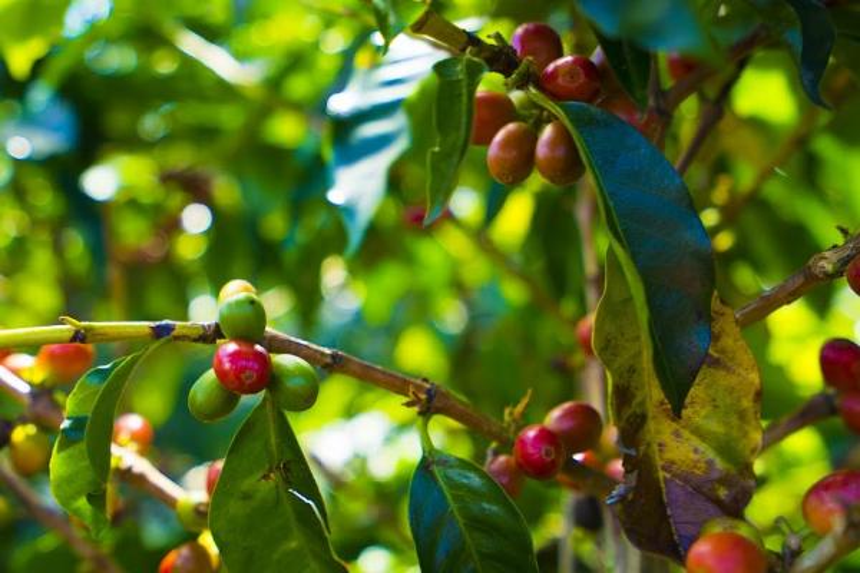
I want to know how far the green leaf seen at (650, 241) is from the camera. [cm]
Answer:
37.9 cm
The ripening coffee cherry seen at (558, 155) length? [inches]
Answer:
0.6 in
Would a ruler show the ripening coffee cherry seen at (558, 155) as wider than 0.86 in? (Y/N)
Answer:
N
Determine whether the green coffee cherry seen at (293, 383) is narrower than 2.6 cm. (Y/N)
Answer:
Y
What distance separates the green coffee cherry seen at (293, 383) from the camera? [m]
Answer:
0.403 m
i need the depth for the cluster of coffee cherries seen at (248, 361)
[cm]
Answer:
39.3 cm
